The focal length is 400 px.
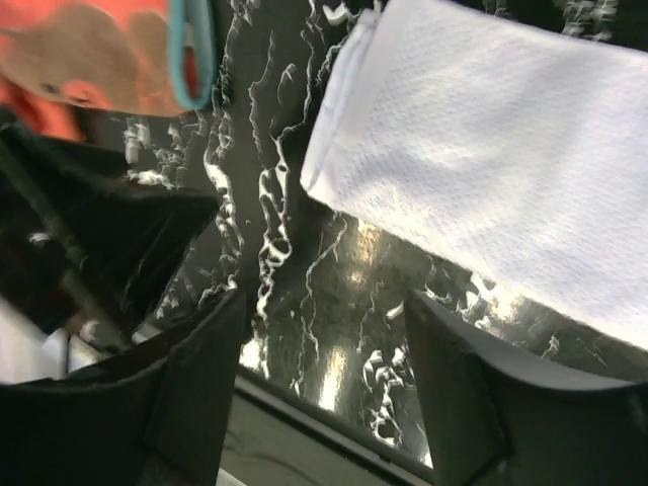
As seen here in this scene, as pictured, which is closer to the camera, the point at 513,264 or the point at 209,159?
the point at 513,264

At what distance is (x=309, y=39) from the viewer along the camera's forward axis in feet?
0.829

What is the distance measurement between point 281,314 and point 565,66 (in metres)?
0.259

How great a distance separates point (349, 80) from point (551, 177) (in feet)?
0.405

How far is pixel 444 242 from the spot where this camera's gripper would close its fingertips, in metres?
0.116

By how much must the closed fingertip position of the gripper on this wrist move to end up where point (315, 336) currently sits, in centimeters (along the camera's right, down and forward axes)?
(-0.9, 5.5, 18.1)

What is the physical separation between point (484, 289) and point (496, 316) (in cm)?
2.0

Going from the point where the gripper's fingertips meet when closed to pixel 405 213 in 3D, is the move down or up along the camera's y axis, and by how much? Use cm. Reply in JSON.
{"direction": "up", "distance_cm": 4.0}

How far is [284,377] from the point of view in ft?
1.191

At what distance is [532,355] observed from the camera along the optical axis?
0.278 feet

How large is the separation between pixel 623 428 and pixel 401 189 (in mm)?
202

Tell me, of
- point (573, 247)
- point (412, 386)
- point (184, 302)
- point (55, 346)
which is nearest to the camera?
point (573, 247)

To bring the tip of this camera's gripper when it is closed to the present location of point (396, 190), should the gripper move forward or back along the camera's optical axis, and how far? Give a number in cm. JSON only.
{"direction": "forward", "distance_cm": 9.0}

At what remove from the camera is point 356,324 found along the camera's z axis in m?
0.308

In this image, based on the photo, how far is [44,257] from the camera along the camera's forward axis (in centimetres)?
14.5

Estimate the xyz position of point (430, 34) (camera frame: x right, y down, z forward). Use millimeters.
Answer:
(54, -111, 205)

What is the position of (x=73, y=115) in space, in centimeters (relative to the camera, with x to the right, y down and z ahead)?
(-24.0, -12.4, 37.0)

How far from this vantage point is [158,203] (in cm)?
17.2

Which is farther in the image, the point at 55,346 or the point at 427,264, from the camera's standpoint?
the point at 55,346

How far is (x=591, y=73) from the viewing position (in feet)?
0.605

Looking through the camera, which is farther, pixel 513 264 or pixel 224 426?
pixel 513 264

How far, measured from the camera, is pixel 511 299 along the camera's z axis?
249mm

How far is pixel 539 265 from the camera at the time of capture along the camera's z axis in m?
0.218

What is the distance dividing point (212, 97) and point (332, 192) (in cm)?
12.8

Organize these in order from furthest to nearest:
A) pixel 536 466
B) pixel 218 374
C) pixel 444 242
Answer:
1. pixel 444 242
2. pixel 218 374
3. pixel 536 466

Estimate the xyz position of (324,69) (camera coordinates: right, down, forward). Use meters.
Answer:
(-0.002, -0.115, 0.255)

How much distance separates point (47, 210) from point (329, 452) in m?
0.325
